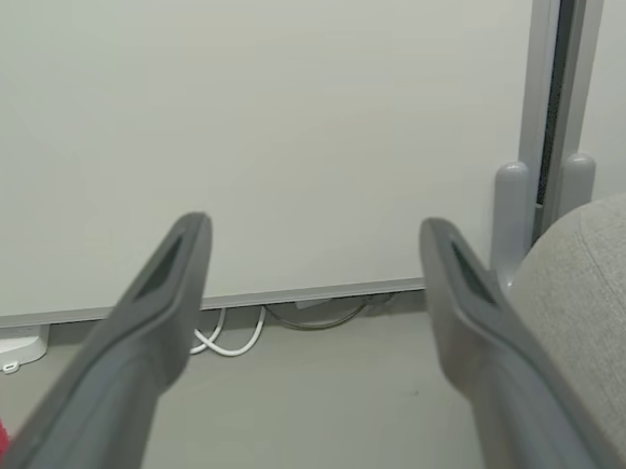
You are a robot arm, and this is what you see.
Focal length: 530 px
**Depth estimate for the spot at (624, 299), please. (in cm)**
28.6 centimeters

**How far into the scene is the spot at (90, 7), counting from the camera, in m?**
0.516 meters

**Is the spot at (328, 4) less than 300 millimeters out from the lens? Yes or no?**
no

